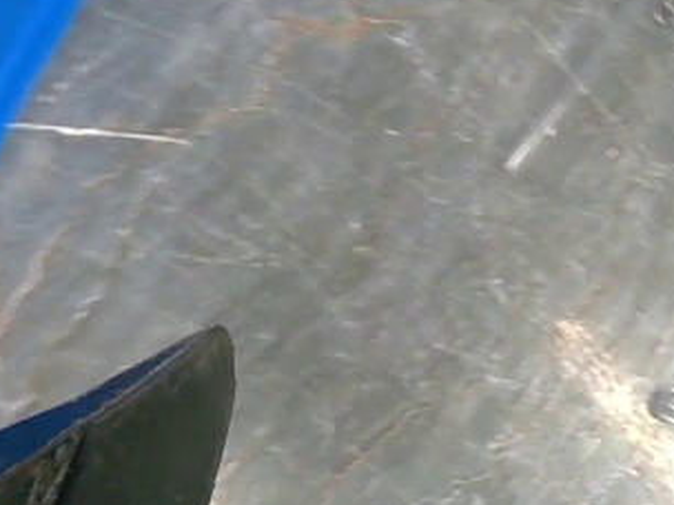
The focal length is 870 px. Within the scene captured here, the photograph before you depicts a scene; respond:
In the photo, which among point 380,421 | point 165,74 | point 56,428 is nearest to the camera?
point 56,428

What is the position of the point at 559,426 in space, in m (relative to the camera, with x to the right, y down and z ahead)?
(0.083, 0.065, 0.316)

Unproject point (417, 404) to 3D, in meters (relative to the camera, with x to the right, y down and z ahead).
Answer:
(0.030, 0.055, 0.318)

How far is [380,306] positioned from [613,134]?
0.12 meters

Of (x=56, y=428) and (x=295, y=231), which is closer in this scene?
(x=56, y=428)

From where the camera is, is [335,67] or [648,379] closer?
[648,379]

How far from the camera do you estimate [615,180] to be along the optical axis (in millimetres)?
332

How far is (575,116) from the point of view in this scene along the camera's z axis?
1.105ft

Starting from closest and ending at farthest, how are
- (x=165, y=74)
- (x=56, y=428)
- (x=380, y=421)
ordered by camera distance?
1. (x=56, y=428)
2. (x=380, y=421)
3. (x=165, y=74)

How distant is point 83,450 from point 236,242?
0.754 ft

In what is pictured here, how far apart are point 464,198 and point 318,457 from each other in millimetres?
110

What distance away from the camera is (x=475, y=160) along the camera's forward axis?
334 mm

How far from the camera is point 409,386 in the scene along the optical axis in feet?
1.05

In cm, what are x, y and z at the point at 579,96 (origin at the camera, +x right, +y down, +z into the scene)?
(9.7, -6.3, 33.8)

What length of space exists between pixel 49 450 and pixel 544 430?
24.7cm

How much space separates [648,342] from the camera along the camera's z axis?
1.053 feet

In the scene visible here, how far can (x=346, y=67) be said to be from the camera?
1.119 feet

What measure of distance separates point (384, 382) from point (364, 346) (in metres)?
0.01

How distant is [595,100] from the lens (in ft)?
1.11

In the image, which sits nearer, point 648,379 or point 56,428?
point 56,428

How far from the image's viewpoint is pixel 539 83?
0.34m

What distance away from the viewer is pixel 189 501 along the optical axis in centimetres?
13.3

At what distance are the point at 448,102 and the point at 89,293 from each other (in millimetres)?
149
